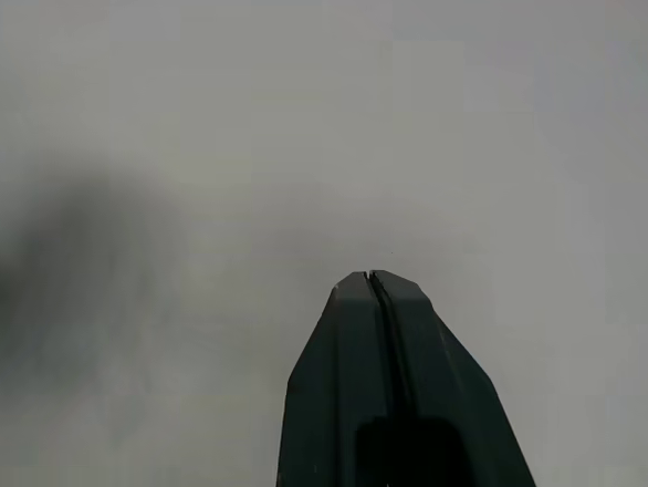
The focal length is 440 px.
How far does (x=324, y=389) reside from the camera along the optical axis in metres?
0.063

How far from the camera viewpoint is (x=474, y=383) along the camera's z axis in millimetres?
64

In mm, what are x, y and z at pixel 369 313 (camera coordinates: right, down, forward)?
(8, 12, 72)

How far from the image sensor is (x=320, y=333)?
71mm

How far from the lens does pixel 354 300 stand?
0.246 ft

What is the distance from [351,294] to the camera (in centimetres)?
7.8

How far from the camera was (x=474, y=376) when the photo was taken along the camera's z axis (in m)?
0.065

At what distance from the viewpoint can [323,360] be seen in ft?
0.218

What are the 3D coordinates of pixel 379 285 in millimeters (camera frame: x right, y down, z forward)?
(11, 8, 85)

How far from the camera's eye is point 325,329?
7.1 cm

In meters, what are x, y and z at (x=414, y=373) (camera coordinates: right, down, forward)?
(0.013, 0.019, 0.063)

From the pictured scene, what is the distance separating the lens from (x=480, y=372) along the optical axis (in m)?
0.066
